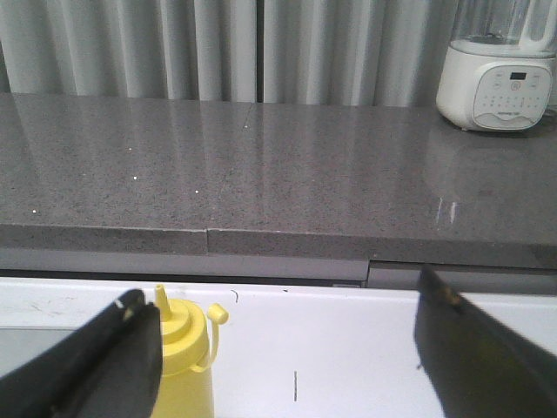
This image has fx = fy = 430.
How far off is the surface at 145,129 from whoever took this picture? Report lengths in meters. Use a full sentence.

The estimated depth of the surface at 145,129 from the camera is 0.919 m.

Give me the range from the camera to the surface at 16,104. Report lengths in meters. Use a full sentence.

The surface at 16,104 lies at roughly 1.035 m from the camera.

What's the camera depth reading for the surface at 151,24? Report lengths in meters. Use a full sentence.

From where the picture was taken, the surface at 151,24 is about 1.105 m away.

